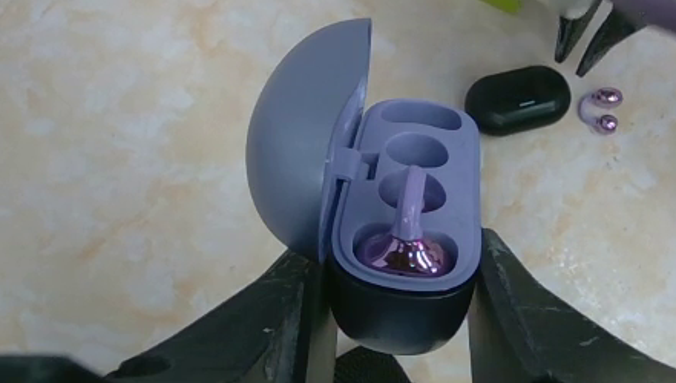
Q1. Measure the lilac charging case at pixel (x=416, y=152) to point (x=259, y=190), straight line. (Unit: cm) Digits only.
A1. 3.4

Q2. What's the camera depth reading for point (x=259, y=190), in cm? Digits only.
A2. 13.0

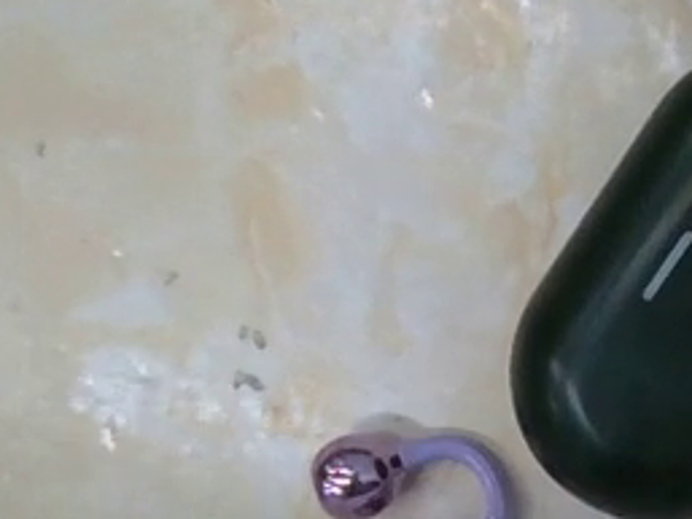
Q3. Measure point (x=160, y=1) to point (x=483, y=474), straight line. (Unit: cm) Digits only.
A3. 8.1

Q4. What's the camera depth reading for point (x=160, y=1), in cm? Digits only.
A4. 18.1

